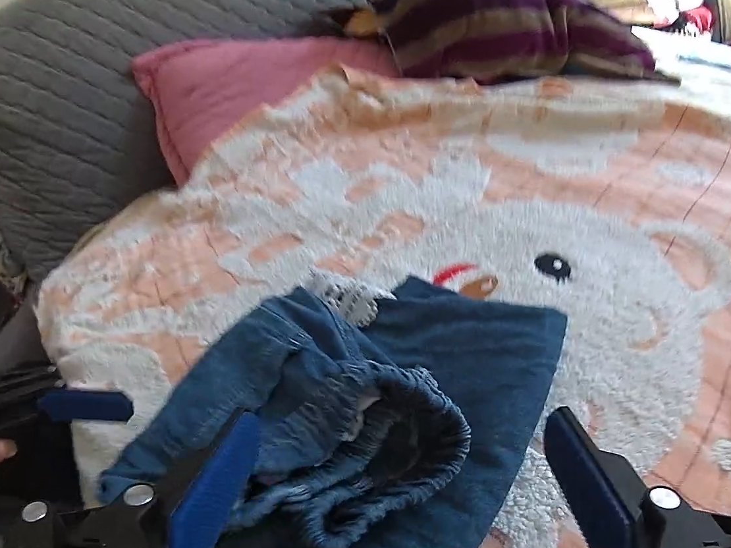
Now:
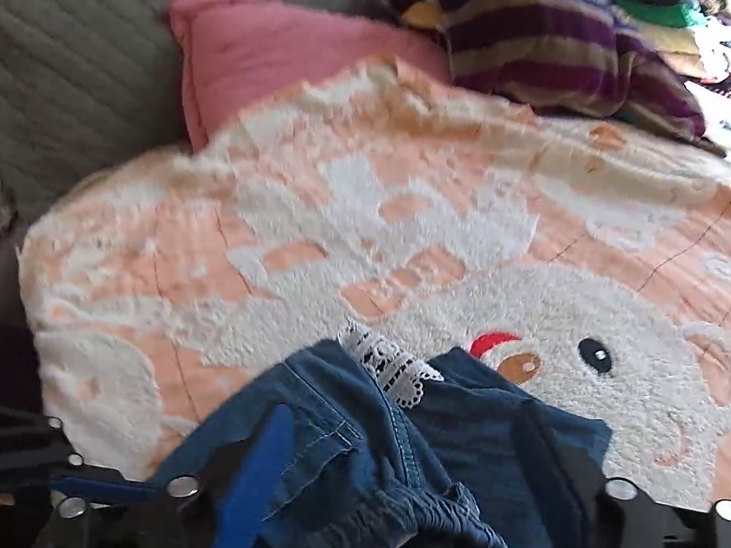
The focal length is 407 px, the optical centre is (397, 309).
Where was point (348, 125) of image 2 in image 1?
[313, 134]
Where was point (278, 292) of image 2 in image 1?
[262, 278]
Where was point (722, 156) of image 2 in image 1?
[676, 84]
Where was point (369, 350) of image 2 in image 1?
[329, 287]
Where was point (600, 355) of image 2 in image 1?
[557, 265]
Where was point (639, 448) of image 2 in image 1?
[610, 336]
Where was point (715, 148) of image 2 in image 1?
[668, 78]
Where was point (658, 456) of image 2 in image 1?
[632, 341]
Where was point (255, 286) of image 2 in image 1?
[242, 278]
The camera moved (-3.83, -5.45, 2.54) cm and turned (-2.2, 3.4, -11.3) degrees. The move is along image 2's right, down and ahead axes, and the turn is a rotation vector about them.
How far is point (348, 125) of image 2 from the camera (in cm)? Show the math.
In image 1: (313, 134)
Lens distortion: too large to triangulate
Estimated depth ≈ 55.4 cm
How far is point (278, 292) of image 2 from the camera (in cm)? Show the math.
In image 1: (262, 278)
Lens distortion: small
Corrected for the turn = (262, 278) rotated by (2.2, -3.4, 11.3) degrees = (245, 232)
Disparity in y = 232 - 292 = -60 px
Pixels from centre = 232 - 309 = -77 px
Depth = (focal length · move down - pixels from centre · move ahead) / disparity = (407 · (-5.45) - (-77) · 2.54) / (-60) = (-2218.15 - (-195.58)) / (-60) = -2022.57 / (-60) = 33.7 cm
